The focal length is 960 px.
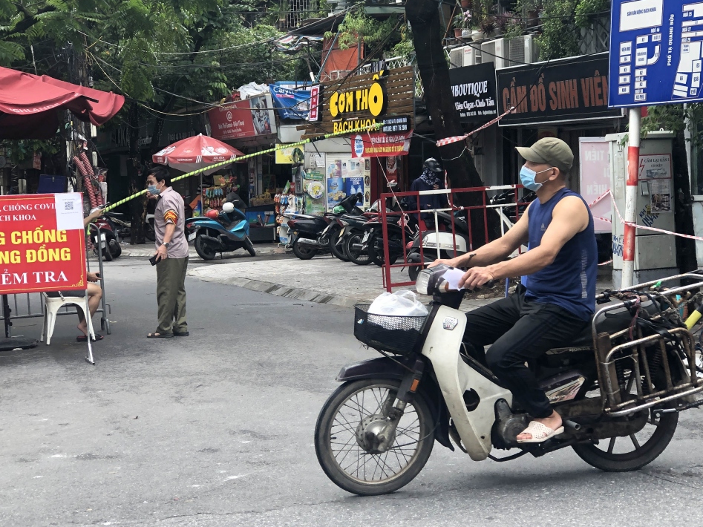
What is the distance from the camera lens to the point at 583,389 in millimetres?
5153

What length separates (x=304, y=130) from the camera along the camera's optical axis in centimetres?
2168

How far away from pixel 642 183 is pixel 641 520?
23.9 feet

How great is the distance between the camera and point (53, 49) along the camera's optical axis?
58.2 ft

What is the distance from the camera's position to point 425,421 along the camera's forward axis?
16.5 feet

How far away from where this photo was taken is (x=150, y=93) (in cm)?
1632

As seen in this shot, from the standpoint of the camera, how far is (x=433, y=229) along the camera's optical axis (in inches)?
618

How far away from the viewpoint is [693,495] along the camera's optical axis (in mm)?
4869

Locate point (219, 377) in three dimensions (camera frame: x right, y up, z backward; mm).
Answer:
(-1177, -1016, -8658)

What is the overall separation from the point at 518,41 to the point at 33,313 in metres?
9.72

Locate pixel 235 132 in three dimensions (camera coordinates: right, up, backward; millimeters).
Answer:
(-3348, 3793, -27958)

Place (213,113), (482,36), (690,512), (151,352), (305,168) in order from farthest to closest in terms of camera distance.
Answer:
(213,113)
(305,168)
(482,36)
(151,352)
(690,512)

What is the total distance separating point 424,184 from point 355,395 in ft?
38.5

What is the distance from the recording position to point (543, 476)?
5359 mm

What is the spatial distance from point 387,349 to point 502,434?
75 centimetres

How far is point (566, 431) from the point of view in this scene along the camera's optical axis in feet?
16.7

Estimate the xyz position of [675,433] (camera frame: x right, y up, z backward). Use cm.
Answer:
(211, -111, -622)

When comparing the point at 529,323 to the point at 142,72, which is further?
the point at 142,72

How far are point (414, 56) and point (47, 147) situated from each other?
10.9 m

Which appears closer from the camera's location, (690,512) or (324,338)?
(690,512)

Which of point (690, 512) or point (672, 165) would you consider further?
point (672, 165)

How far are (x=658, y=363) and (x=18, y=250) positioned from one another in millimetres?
6609

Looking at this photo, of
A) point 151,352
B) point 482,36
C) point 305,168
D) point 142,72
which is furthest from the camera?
point 305,168
